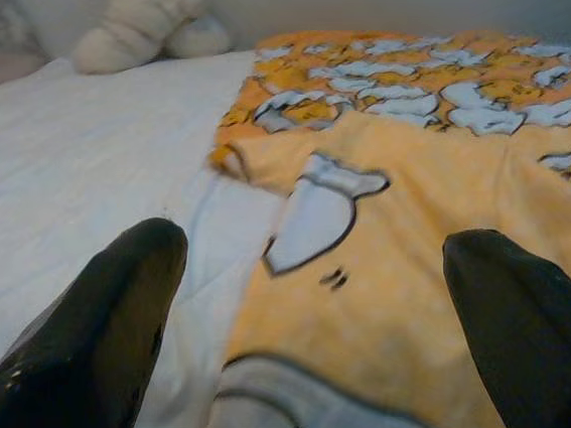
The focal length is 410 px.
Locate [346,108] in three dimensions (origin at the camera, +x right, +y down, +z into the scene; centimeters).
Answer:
(10.4, -18.0, 69.2)

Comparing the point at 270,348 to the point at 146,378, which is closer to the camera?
the point at 146,378

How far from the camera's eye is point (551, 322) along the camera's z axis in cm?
6.5

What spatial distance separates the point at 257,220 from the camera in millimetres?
419

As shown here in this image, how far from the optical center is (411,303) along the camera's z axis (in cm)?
32.2

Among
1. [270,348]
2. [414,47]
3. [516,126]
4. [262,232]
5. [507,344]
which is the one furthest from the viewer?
[414,47]

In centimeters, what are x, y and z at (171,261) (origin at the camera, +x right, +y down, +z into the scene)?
(-2.7, 1.1, 9.6)

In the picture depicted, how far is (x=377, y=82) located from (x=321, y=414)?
672mm

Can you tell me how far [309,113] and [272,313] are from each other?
43.5 centimetres

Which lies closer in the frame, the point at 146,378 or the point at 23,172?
the point at 146,378

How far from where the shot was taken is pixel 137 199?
1.620 ft

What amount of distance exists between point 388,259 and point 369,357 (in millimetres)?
81

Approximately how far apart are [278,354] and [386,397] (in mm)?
87

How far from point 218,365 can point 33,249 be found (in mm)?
253

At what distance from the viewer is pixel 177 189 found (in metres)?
0.505

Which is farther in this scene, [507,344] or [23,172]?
[23,172]

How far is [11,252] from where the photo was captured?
1.413 ft

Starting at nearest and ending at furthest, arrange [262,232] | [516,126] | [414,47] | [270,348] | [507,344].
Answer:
[507,344] < [270,348] < [262,232] < [516,126] < [414,47]

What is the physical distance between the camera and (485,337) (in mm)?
85

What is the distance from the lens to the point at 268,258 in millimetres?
364

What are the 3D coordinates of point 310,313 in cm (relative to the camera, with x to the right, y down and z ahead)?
(2.0, 8.0, 32.8)

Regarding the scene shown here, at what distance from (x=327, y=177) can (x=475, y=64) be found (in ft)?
2.115

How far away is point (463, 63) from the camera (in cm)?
88.6
